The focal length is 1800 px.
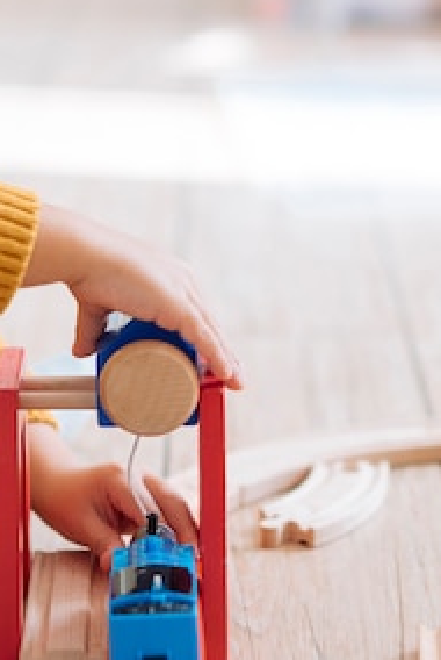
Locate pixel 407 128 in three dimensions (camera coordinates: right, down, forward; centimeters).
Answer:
(20, -22, 197)

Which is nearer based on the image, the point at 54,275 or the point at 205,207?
the point at 54,275

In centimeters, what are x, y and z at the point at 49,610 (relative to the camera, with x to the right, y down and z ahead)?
(-9, 15, 94)

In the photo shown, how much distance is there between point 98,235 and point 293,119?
1.17 meters

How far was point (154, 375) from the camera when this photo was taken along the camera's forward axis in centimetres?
85

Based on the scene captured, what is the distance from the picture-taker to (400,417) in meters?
1.23

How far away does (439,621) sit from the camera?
3.16 ft

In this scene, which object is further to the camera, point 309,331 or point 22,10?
point 22,10

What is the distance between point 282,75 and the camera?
219 cm

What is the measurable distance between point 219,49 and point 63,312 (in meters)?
0.95

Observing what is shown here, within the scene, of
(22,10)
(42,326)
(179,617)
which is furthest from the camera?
(22,10)

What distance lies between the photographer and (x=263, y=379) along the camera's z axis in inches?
51.1

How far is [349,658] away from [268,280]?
63 cm

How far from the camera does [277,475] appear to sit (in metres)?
1.11

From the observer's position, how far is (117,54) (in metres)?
2.28

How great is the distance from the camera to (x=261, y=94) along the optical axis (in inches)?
82.5

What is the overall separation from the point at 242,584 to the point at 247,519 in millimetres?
81

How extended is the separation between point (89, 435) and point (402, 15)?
142cm

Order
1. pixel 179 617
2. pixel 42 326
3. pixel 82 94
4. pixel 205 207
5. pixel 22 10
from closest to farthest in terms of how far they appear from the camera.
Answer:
pixel 179 617, pixel 42 326, pixel 205 207, pixel 82 94, pixel 22 10

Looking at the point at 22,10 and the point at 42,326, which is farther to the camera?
the point at 22,10

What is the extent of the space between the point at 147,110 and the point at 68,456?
1.02 metres

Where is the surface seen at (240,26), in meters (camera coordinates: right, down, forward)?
(0.03, -0.41, 2.43)

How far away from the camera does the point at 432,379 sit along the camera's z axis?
4.26ft
